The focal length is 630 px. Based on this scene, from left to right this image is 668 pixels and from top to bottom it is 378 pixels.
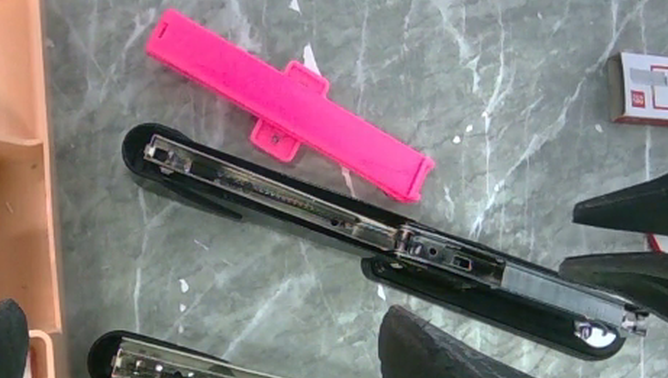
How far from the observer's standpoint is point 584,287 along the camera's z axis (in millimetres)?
343

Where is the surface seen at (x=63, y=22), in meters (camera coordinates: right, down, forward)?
(-0.138, -0.085, 0.307)

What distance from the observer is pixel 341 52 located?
1.169ft

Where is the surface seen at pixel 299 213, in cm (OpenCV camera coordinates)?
(-1.8, 1.2, 30.3)

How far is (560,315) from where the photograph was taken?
13.80 inches

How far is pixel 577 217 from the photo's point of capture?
0.32 meters

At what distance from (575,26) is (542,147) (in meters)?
0.08

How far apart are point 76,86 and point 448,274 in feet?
0.69

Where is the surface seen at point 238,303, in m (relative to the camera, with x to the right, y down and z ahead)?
(-0.049, 0.058, 0.311)

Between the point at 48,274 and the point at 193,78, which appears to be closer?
the point at 48,274

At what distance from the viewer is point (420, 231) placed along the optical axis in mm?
321

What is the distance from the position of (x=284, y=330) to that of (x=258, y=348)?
0.02 meters

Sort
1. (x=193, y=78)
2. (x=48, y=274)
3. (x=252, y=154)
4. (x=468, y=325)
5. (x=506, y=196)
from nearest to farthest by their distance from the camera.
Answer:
1. (x=48, y=274)
2. (x=193, y=78)
3. (x=252, y=154)
4. (x=468, y=325)
5. (x=506, y=196)

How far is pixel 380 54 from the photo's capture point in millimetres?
365

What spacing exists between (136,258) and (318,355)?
10.5cm

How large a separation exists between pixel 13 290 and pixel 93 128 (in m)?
0.09

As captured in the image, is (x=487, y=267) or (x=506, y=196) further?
(x=506, y=196)

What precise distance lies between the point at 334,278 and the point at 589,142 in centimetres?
17.8

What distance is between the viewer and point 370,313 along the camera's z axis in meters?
0.33

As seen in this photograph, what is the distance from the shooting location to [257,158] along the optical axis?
1.077 feet

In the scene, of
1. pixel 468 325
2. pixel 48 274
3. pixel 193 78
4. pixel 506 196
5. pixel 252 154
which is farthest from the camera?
pixel 506 196

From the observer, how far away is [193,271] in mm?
306

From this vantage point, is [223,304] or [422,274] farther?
[422,274]
